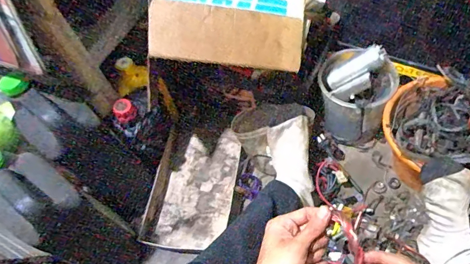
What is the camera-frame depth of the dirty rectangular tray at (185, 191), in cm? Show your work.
Opposite edges: (228, 128), (196, 253)
Physical size parallel to the image plane ~ 30.3 cm
Apparent size = sqrt((228 - 196)**2 + (253 - 128)**2) = 129 px
Focal length ~ 370 px
Distance from the camera = focal length * physical size / apparent size = 370 * 30.3 / 129 = 86.9 cm
